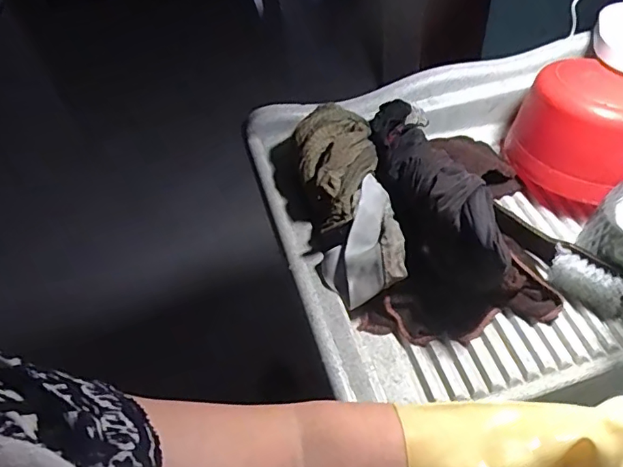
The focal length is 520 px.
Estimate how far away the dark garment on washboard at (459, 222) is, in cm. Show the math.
Opposite edges: (411, 104), (411, 344)
True span ≈ 24.8 cm
Span in the image = 344 - 104 = 240 px
Depth = focal length · true span / span in the image = 520 · 24.8 / 240 = 53.7 cm
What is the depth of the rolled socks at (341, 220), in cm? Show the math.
Opposite edges: (321, 104), (371, 298)
True span ≈ 20.3 cm
Span in the image = √((371 - 321)² + (298 - 104)²) = 200 px
Depth = focal length · true span / span in the image = 520 · 20.3 / 200 = 52.8 cm
